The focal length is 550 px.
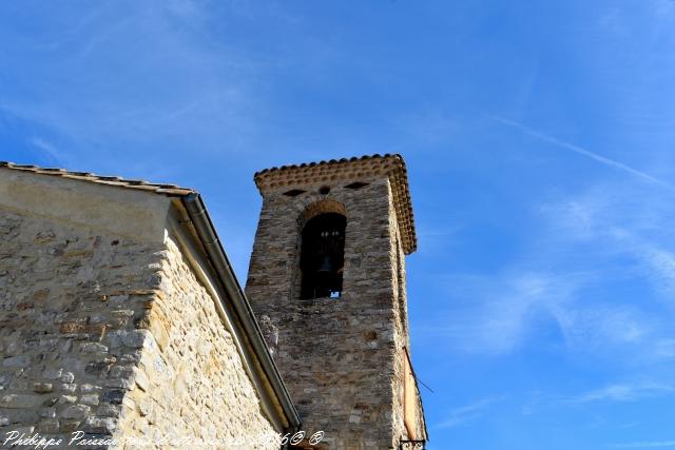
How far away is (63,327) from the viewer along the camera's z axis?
3.74 m

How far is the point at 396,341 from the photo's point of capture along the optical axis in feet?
26.1

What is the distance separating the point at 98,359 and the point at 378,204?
6.79 m

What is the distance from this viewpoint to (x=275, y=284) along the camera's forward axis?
9125 millimetres

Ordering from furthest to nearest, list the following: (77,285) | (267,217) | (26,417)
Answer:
(267,217) → (77,285) → (26,417)

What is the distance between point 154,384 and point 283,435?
349 cm

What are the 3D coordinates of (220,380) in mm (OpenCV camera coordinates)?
(-1041, 1394, 4922)

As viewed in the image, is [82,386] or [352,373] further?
[352,373]

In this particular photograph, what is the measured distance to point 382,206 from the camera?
9750 millimetres

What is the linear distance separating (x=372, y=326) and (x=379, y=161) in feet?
11.4

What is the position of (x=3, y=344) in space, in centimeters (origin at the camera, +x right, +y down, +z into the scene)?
(-226, 81, 373)

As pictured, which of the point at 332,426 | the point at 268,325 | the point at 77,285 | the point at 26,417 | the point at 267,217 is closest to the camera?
the point at 26,417

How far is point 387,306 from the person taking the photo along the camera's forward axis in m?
8.29

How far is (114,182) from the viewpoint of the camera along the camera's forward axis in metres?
4.47

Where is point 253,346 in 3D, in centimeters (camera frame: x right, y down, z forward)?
(-86, 124, 566)

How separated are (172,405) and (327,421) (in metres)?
3.82

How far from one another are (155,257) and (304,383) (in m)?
4.40

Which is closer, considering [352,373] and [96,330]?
[96,330]

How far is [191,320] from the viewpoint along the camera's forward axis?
4348 mm

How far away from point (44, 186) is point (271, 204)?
6.13 metres

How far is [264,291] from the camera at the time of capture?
9086mm

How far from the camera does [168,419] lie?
12.5ft
